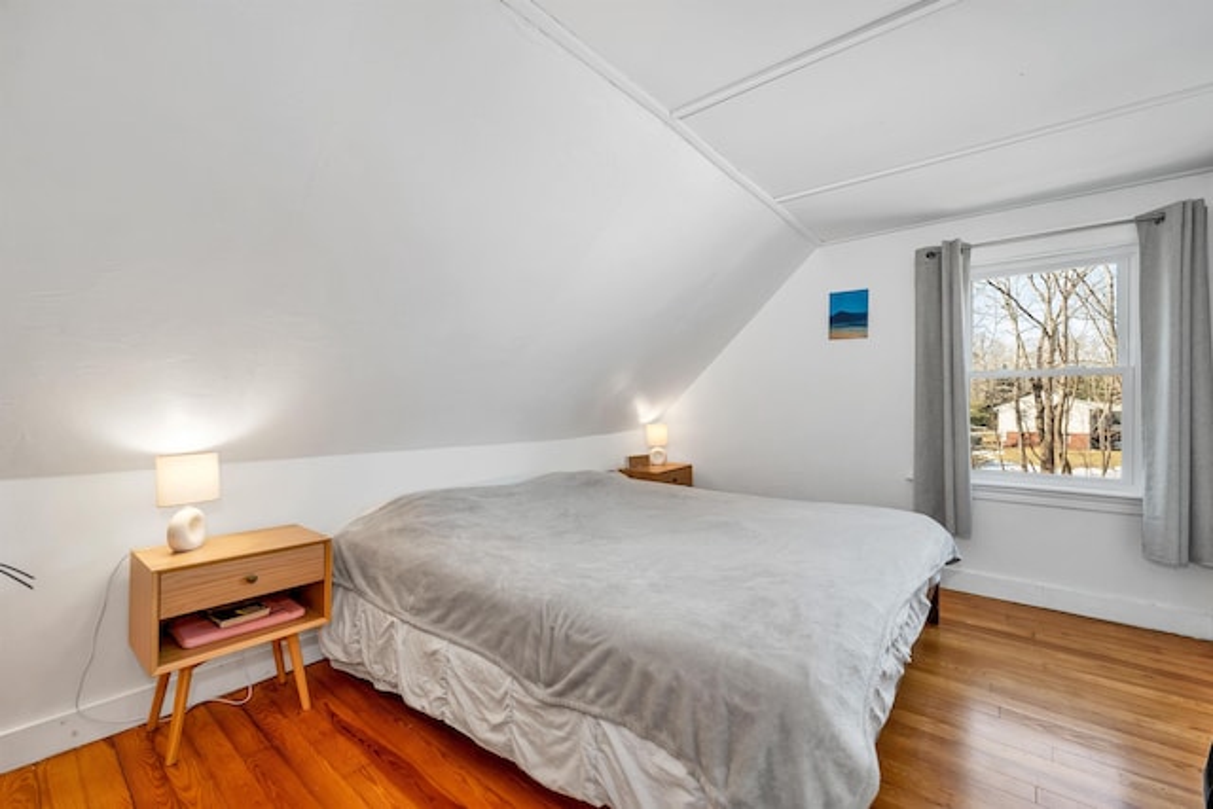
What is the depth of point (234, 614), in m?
2.10
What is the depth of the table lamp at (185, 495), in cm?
202.1
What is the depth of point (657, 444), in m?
4.43
